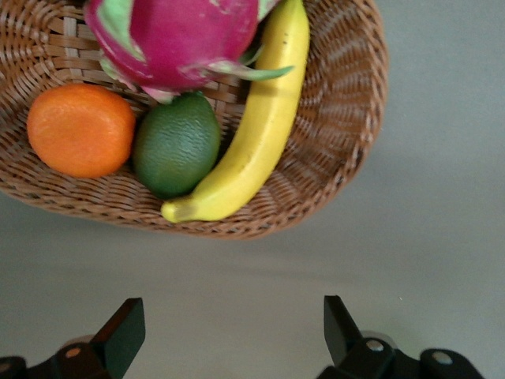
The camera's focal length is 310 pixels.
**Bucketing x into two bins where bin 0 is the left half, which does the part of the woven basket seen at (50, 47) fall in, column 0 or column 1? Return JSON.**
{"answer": "column 0"}

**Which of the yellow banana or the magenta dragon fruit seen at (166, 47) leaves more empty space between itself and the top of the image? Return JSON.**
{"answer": "the yellow banana"}

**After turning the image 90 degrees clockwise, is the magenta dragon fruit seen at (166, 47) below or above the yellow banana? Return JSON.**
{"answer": "above"}

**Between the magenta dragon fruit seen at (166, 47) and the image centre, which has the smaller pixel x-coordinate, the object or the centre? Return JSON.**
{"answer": "the object"}

